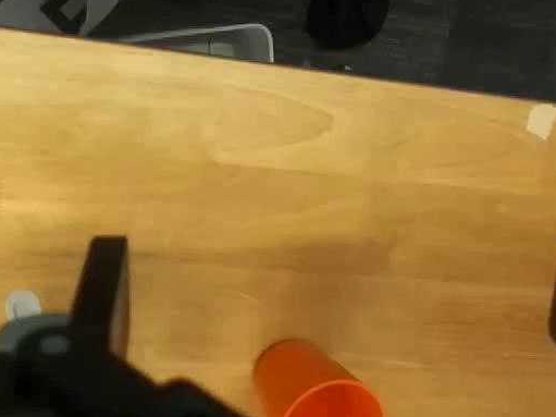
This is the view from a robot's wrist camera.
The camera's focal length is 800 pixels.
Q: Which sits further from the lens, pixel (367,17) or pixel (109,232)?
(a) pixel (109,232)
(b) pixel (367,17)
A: b
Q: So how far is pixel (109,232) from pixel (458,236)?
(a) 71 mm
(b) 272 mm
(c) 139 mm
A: b
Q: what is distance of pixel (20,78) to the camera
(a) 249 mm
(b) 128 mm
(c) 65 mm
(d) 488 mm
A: d
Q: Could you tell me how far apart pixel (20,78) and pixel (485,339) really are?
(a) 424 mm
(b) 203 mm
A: a
